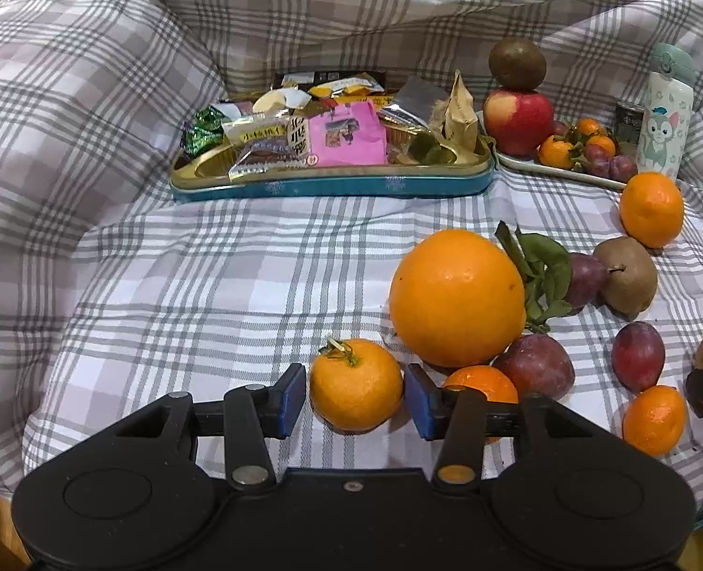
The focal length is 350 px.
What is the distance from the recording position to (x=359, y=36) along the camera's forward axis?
13.46 inches

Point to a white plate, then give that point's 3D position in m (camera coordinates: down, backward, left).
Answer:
[563,172], at (-0.114, -0.291, -0.213)

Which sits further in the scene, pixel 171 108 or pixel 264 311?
pixel 171 108

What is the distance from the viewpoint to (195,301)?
222mm

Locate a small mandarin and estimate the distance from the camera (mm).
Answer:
[356, 386], 147 mm

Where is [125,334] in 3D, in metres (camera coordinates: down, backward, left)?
(0.034, -0.204, 0.157)

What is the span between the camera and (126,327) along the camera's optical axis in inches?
8.20

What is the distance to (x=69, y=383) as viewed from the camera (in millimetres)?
175

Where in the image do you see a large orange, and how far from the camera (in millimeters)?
(458, 296), 145 millimeters

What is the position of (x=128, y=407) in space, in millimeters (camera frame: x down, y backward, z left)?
(73, -171, 135)

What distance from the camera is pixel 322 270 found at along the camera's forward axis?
23.6 centimetres

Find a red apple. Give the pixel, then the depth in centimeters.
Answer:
(519, 121), 28.4 centimeters

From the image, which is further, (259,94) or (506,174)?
(259,94)

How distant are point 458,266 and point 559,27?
1.218 ft

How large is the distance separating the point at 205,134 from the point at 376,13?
0.714ft

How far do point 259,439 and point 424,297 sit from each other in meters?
0.10

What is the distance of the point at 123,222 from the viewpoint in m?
0.27

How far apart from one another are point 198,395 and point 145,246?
15.8 centimetres

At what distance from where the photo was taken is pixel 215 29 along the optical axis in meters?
0.32

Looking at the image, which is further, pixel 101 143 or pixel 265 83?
pixel 265 83

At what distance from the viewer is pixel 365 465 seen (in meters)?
0.15
